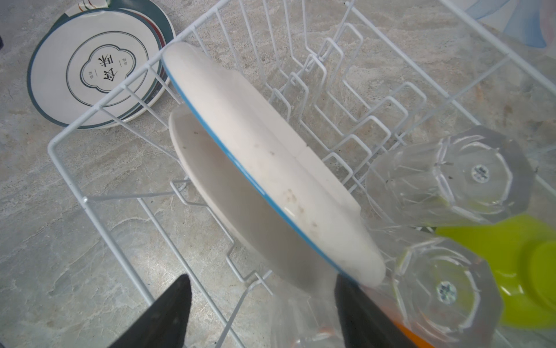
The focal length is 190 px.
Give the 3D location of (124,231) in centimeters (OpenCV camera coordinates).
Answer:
(-18.2, 7.0, 25.6)

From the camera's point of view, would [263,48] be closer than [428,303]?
No

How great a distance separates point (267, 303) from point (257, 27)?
364 millimetres

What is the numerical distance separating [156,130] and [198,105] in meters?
0.241

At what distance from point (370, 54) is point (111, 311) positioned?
0.476 m

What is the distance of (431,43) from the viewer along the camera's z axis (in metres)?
0.286

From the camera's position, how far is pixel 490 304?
5.00 inches

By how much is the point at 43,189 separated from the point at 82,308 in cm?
16.1

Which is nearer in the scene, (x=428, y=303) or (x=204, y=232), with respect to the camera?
(x=428, y=303)

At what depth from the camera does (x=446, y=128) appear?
264mm

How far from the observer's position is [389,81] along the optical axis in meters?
0.278

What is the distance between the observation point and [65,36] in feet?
0.911

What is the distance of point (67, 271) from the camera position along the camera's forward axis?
0.250 m

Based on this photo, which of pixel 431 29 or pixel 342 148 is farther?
pixel 431 29

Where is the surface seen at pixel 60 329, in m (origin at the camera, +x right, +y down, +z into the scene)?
(-0.250, 0.179, 0.239)

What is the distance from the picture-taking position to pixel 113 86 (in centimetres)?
27.0

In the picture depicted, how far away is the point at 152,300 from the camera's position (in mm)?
136
